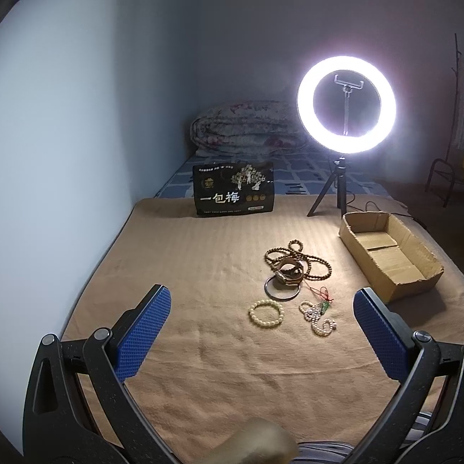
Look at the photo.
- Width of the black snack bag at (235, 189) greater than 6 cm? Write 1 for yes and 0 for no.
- 1
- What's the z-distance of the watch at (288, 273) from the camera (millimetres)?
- Approximately 450 mm.
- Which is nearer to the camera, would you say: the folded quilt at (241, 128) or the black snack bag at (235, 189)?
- The black snack bag is closer to the camera.
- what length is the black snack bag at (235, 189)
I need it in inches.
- My estimate is 9.3 in.
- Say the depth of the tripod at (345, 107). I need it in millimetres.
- It's about 462 mm away.
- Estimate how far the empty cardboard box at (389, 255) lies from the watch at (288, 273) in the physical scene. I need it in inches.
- About 10.7 in apart.
